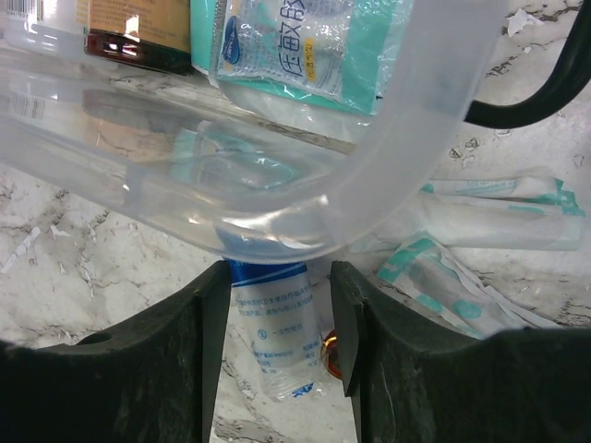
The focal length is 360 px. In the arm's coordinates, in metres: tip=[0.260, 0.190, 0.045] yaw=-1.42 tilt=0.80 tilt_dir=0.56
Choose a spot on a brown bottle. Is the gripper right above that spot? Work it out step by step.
Brown bottle: at (138, 32)
Going straight down, the gripper lands at: (284, 265)
Gap right in the picture ≈ -0.053 m
Gap up in the picture ≈ 0.093 m
Picture right, in the arm's axes = (cos(yaw), sin(yaw)) = (cos(-1.42), sin(-1.42)) = (0.150, -0.989)
Picture up, in the arm's axes = (-sin(yaw), cos(yaw)) = (0.989, 0.150)
Move = gap right × picture right + gap up × picture up = -0.053 × (0.150, -0.989) + 0.093 × (0.989, 0.150) = (0.084, 0.066) m
Target = tip + move = (0.260, 0.190) + (0.084, 0.066) = (0.344, 0.256) m
Length of the move = √(0.084² + 0.066²) = 0.107 m
Lined up (within 0.02 m)? 0.107 ≥ 0.02, so no
